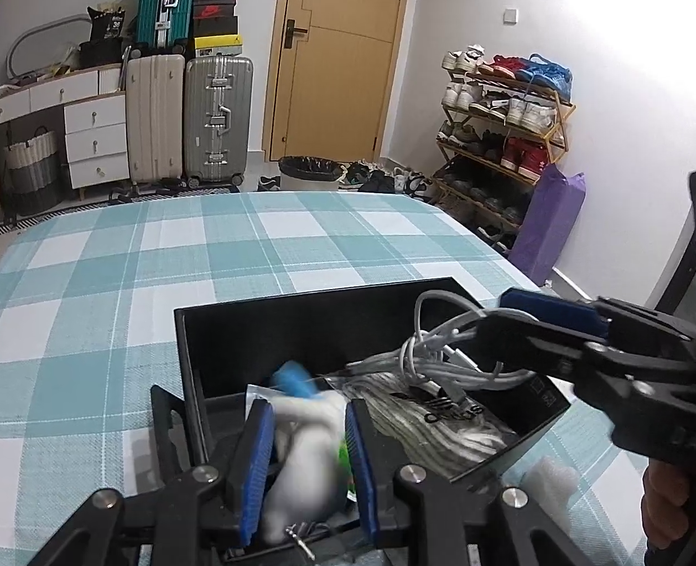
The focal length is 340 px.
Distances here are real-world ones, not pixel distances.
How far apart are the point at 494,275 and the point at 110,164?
1803mm

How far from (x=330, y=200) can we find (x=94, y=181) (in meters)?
1.60

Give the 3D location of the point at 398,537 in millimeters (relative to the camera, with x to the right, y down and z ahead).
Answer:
(13, 57, 61)

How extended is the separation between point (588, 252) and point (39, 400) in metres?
1.71

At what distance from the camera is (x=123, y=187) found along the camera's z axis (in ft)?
4.88

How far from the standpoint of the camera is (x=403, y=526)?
0.06m

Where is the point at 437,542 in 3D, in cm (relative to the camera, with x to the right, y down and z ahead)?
(2.0, 5.1, 5.2)

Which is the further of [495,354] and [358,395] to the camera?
[358,395]

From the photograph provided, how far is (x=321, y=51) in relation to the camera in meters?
1.93

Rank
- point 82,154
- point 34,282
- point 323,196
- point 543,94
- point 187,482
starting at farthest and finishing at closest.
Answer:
point 82,154
point 543,94
point 323,196
point 34,282
point 187,482

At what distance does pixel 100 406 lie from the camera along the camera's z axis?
160mm

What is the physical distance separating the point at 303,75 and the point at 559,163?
1661mm

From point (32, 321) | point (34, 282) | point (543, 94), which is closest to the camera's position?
point (32, 321)

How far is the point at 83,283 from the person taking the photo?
0.25 m

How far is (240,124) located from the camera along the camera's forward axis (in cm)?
158.0

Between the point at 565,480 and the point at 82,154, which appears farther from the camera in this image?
the point at 82,154

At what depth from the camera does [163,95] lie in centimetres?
131.0

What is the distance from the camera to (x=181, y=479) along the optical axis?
0.07 metres

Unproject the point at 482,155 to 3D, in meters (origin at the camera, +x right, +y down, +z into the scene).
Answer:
(0.653, -0.617, 1.466)

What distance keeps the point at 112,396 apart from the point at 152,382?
0.03 meters

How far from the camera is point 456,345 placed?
7.91 inches

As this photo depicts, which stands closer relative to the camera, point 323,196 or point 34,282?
point 34,282

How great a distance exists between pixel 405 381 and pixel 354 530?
0.10m
